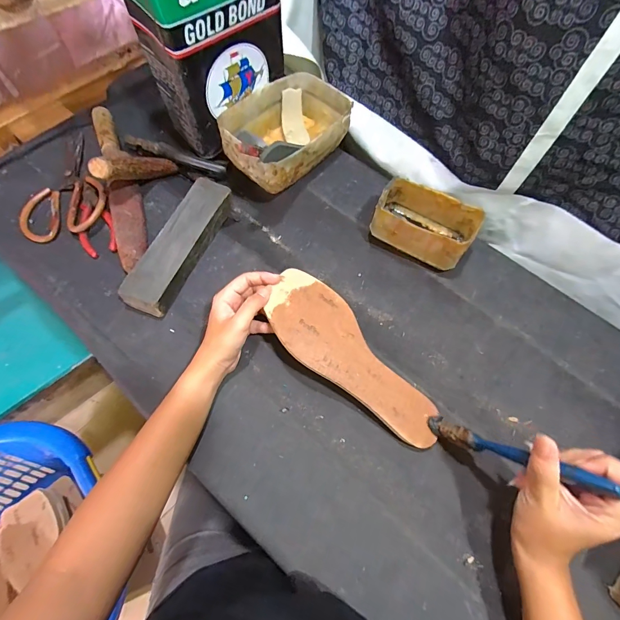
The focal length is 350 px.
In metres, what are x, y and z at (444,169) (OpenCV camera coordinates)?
(0.246, -0.256, 0.641)

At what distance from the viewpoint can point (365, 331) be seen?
1.485 ft

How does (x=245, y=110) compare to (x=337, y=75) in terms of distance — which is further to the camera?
(x=337, y=75)

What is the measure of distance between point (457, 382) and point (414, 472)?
13.3cm

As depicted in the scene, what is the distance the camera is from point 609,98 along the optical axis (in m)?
0.444

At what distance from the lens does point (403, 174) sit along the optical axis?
691 mm

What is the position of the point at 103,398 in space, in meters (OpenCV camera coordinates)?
(-0.703, 0.302, 1.200)

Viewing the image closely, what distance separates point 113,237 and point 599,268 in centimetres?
77.6

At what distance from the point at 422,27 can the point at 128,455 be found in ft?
2.252

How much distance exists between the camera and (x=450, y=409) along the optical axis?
0.403 metres

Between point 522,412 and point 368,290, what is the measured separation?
0.243 metres

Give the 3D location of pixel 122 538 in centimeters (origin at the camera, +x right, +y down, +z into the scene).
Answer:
(-15.4, 18.7, 28.9)

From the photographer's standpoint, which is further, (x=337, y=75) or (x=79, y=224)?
(x=337, y=75)

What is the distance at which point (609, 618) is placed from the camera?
324mm

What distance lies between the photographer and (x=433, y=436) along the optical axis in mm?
377

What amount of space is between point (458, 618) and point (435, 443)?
14.9 cm

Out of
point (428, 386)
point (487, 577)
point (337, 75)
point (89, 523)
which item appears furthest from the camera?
point (337, 75)

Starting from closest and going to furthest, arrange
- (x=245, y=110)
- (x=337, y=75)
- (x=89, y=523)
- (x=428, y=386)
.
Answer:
(x=89, y=523) < (x=428, y=386) < (x=245, y=110) < (x=337, y=75)

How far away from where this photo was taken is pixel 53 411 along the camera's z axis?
3.180ft

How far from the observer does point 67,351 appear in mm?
665

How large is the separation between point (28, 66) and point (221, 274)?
0.687 metres

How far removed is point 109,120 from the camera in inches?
21.19

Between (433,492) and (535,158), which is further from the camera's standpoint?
(535,158)
